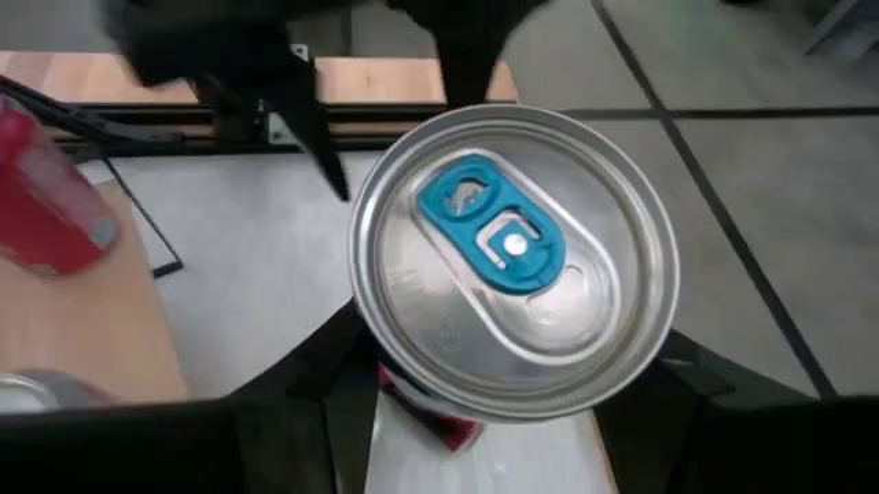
Question: With x growing to the right, is centre_x minus the red can located at (59, 227)'s x less than zero?
Answer: No

Question: Sweeping the gripper from the image's right edge toward its left edge, which object does it meet first, the silver can located at (514, 249) or the red can located at (59, 227)?
Answer: The silver can

Question: Would the lens need a shorter focus distance for the silver can located at (514, 249) than for the red can located at (59, 227)?
Answer: Yes

